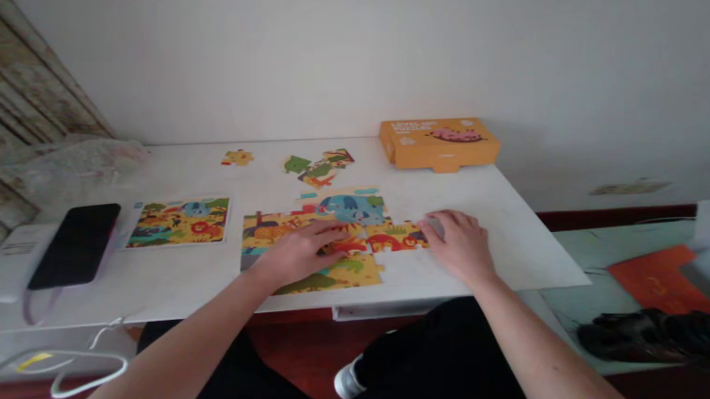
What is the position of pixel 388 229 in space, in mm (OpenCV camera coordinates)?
(56, 65, 535)

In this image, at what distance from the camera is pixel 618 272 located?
2.782ft

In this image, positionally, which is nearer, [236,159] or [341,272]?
[341,272]

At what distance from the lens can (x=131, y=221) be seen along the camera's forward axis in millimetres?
500

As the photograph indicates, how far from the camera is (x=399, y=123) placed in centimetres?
66.2

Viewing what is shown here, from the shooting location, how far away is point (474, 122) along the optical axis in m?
0.679

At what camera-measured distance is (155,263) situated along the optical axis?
456 mm

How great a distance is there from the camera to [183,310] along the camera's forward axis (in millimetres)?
412

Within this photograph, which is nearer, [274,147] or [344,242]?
[344,242]

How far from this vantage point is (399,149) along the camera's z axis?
1.995 feet

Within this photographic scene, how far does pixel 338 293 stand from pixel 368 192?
23.8cm

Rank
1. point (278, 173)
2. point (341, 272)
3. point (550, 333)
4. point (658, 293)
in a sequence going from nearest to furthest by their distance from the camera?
point (550, 333)
point (341, 272)
point (278, 173)
point (658, 293)

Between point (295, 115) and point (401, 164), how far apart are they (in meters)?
0.310

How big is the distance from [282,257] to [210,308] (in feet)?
0.354

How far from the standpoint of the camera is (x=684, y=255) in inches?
27.58

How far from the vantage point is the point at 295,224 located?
1.727ft

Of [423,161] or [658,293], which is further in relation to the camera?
[658,293]

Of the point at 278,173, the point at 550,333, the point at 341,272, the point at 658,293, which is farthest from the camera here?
the point at 658,293

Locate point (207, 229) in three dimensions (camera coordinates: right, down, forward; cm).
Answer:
(-25.3, 6.7, 50.1)

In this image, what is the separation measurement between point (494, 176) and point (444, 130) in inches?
6.46

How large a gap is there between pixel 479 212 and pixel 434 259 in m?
0.154

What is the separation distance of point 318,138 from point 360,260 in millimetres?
374

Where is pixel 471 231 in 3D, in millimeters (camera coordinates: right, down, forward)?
(179, 61, 497)
